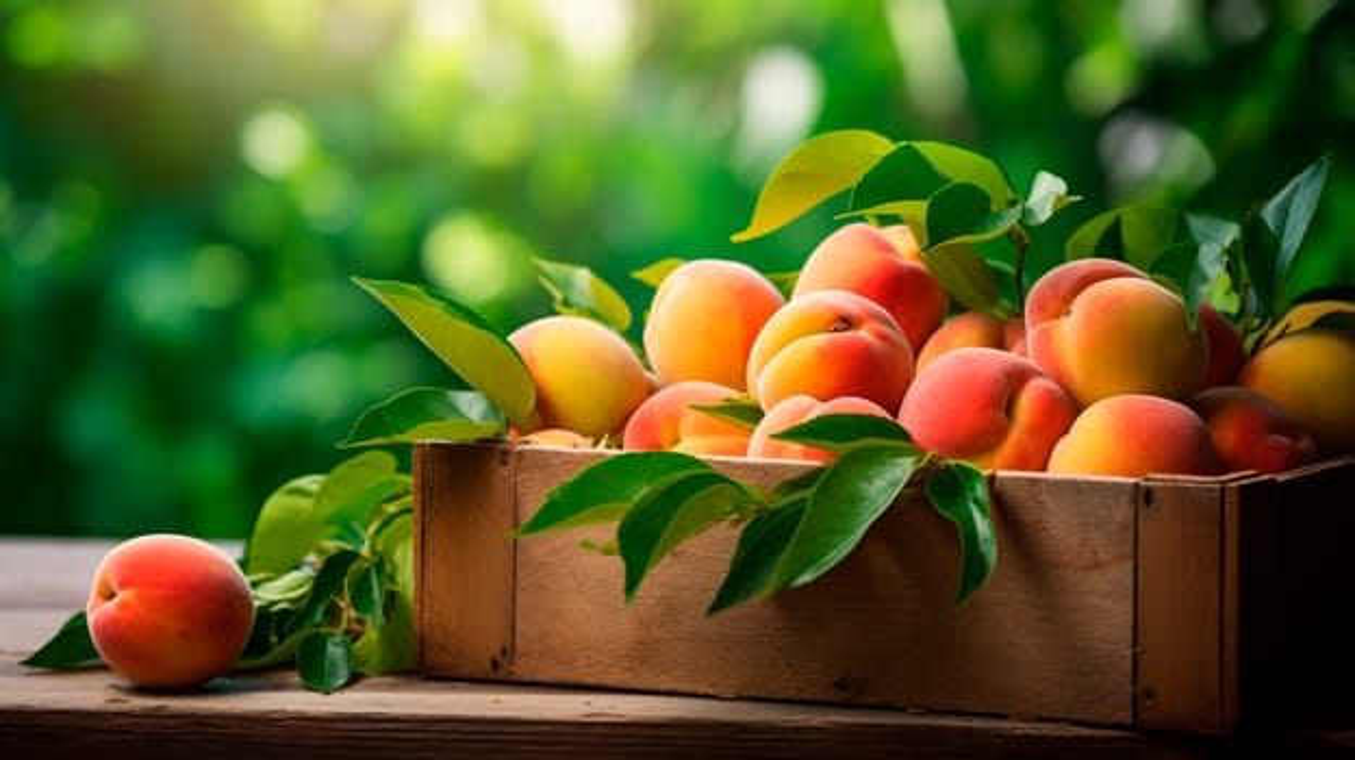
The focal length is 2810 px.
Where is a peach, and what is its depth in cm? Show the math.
Location: (986, 409)
Edge pixels: (904, 396), (1071, 422)
Span in pixels = √((1071 − 904)² + (422 − 396)²) = 169 px
Actual span ≈ 6.6 cm
Distance from the camera = focal length × actual span ÷ span in pixels = 2810 × 6.6 ÷ 169 = 109.7 cm
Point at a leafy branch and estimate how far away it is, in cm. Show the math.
Location: (776, 515)
Edge pixels: (520, 528), (984, 498)
Span in pixels = √((984 − 520)² + (528 − 498)²) = 465 px
Actual span ≈ 17.5 cm
Distance from the camera = focal length × actual span ÷ span in pixels = 2810 × 17.5 ÷ 465 = 105.8 cm
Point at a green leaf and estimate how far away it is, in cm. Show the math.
Location: (606, 489)
Edge pixels: (517, 530), (689, 454)
Span in pixels = √((689 − 517)² + (530 − 454)²) = 188 px
Actual span ≈ 7.1 cm
Distance from the camera = focal length × actual span ÷ span in pixels = 2810 × 7.1 ÷ 188 = 106.1 cm
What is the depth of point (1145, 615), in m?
1.055
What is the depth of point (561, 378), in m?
1.206
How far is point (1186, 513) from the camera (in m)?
1.046
